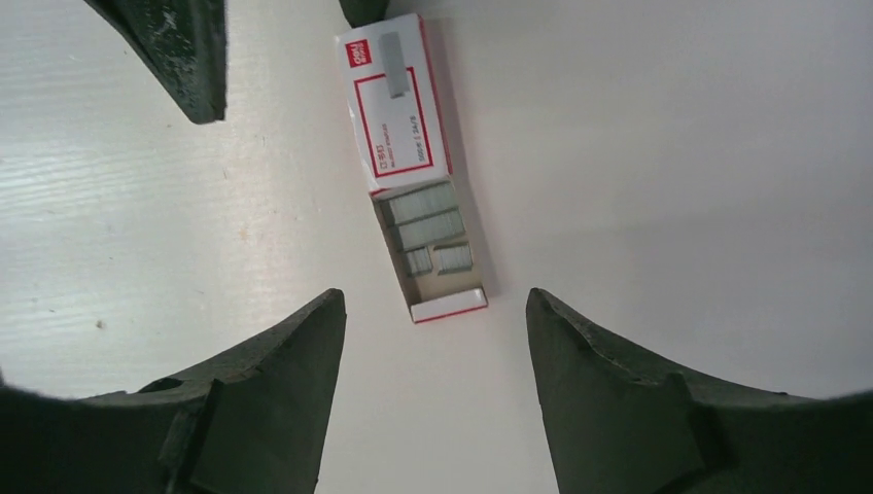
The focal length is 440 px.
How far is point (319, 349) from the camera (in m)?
0.116
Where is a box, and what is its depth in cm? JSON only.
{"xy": [383, 48], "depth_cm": 18.6}
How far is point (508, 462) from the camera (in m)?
0.238
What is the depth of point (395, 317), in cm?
22.5
